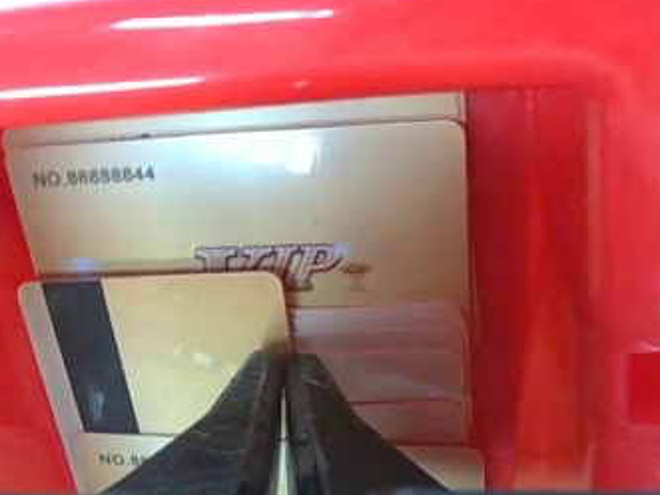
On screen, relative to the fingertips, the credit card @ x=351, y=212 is higher.
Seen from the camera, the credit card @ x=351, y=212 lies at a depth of 13.1 cm.
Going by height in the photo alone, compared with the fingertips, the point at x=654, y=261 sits higher.
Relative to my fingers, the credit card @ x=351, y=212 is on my right.
